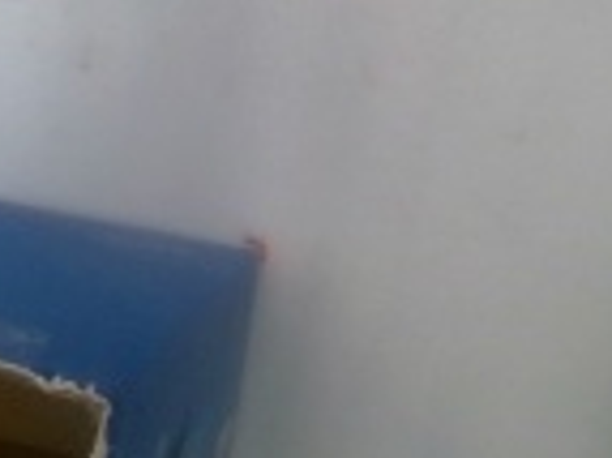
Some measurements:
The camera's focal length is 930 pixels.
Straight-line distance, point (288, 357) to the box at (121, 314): 12.1 cm.
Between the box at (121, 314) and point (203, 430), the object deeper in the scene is point (203, 430).
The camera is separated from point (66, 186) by 35.1 cm.
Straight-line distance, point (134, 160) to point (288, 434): 11.8 cm.
